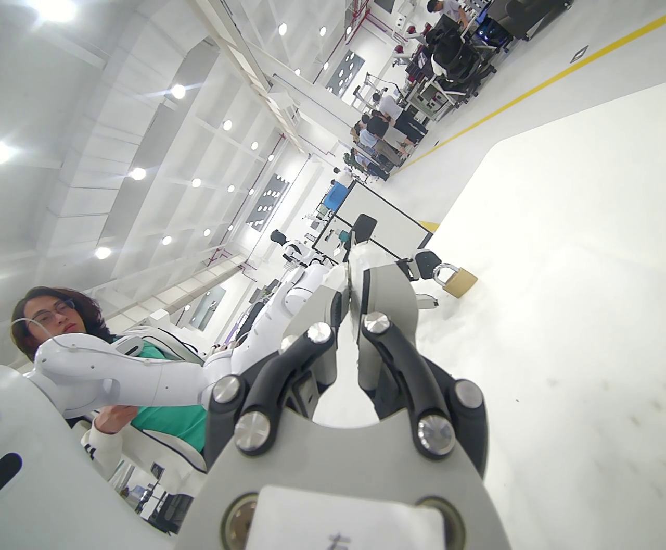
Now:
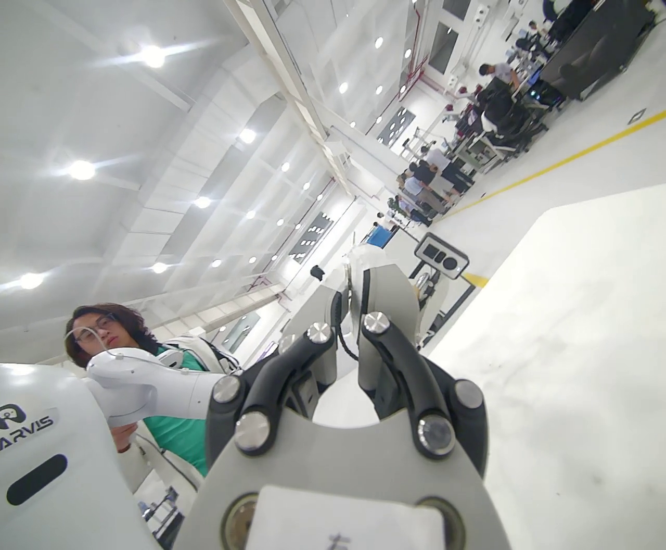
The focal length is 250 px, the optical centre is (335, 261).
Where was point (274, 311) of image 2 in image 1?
[239, 282]
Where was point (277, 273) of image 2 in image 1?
[236, 244]
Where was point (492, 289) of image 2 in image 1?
[447, 230]
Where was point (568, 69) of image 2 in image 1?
[514, 6]
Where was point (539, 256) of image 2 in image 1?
[490, 192]
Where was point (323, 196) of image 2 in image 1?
[275, 155]
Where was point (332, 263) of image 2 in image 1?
[293, 227]
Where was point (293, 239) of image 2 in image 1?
[248, 206]
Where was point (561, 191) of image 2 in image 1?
[507, 134]
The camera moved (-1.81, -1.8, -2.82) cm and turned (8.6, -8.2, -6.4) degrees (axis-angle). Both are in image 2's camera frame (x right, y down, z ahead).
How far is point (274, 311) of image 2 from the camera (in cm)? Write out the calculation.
In image 1: (239, 282)
Lens distortion: small
With the camera's turn undone = (239, 282) rotated by (-8.6, 8.2, 6.4) degrees = (273, 310)
Disparity in x = 273 - 274 = -1 px, too small to triangulate
Estimated depth ≈ 602.4 cm
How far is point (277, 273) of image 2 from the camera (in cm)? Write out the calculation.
In image 1: (236, 244)
Lens distortion: small
With the camera's turn undone = (236, 244) rotated by (-8.6, 8.2, 6.4) degrees = (276, 273)
Disparity in x = 276 - 277 = -1 px, too small to triangulate
Estimated depth ≈ 633.4 cm
